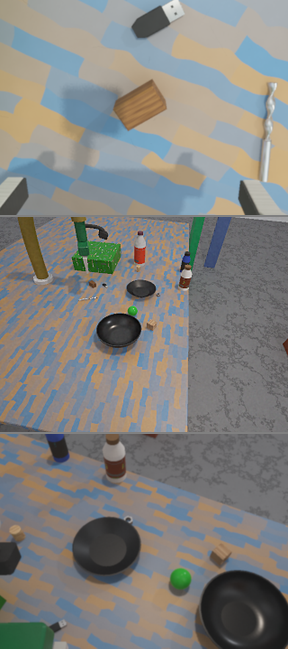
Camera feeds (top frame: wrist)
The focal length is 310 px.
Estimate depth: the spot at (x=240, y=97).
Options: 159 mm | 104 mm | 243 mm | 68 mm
243 mm
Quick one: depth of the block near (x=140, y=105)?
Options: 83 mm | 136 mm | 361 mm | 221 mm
221 mm
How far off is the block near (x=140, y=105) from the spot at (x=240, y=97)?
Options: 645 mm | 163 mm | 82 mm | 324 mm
82 mm
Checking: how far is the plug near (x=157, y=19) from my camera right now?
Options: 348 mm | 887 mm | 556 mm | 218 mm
218 mm
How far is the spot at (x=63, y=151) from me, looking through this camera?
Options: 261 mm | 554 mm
261 mm
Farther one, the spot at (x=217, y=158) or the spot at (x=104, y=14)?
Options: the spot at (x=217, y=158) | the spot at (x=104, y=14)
the spot at (x=217, y=158)
